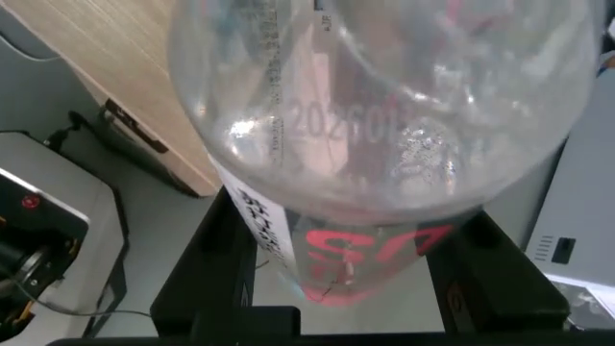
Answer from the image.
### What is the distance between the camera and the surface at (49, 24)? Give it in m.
0.339 m

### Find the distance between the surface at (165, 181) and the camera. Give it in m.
1.021 m

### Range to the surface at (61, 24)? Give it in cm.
34.3 cm

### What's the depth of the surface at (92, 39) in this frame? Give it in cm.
35.5 cm

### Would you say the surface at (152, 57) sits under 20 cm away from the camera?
no

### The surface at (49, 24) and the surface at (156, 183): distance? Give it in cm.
72.9 cm

